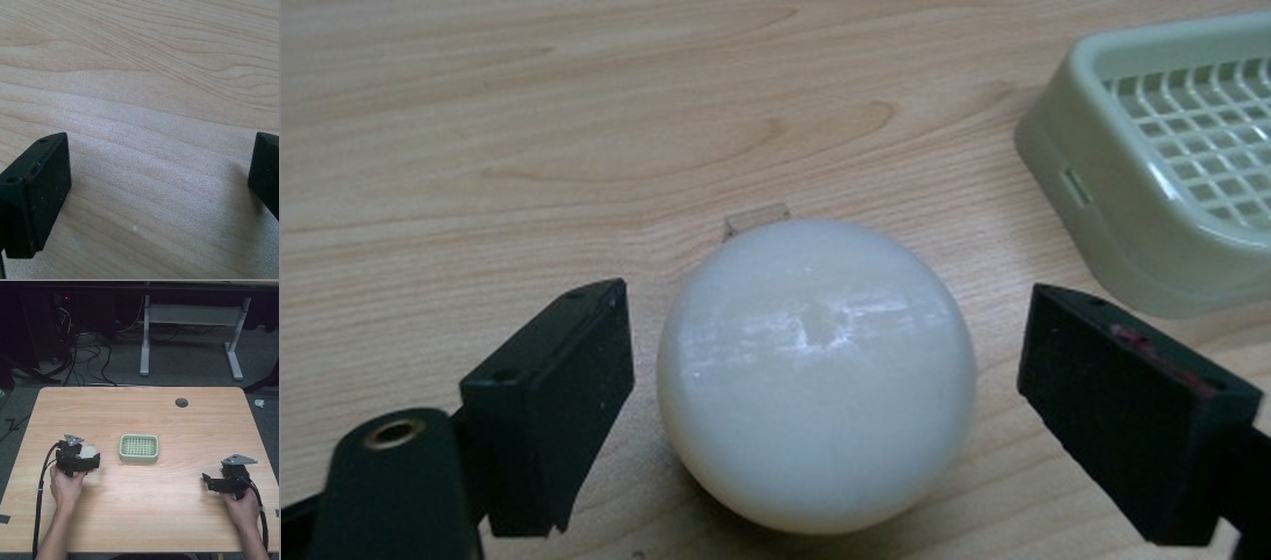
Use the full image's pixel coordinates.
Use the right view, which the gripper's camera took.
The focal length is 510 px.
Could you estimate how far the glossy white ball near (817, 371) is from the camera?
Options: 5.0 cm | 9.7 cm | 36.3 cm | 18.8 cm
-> 9.7 cm
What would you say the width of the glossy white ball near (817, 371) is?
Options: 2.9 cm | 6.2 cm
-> 6.2 cm
